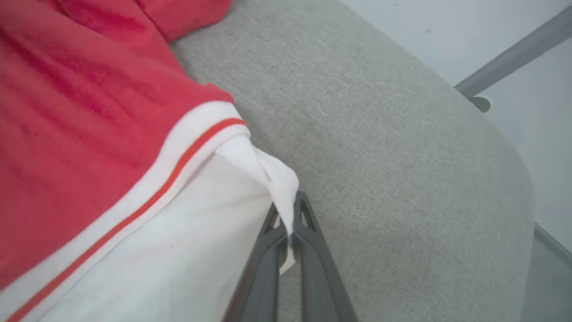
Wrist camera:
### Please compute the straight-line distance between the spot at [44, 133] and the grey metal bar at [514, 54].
My estimate is 555 mm.

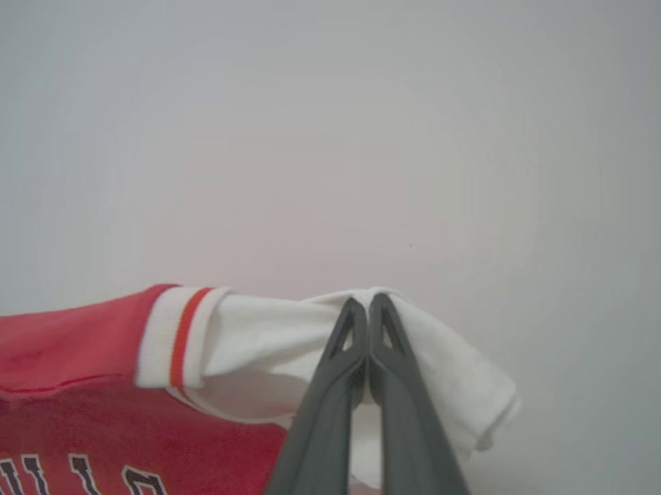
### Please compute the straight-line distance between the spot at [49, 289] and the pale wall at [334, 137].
My estimate is 338 mm.

